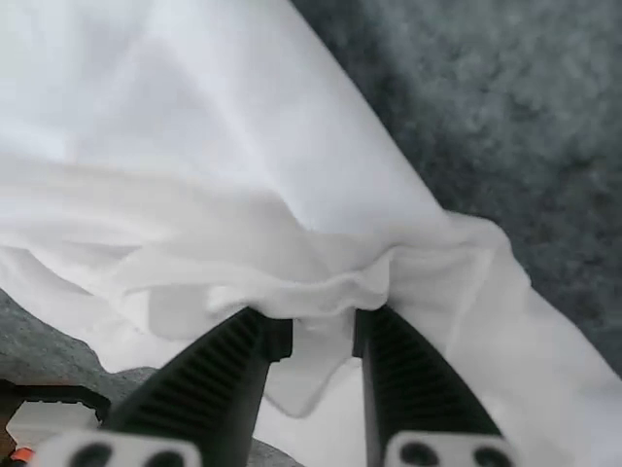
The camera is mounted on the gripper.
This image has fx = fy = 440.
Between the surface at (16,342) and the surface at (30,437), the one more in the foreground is the surface at (16,342).
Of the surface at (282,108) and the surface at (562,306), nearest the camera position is the surface at (282,108).
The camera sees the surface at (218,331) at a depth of 107 mm.
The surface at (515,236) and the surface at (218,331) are 76 mm apart.
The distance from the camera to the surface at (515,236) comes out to 107 mm.
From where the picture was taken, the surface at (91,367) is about 207 mm away.
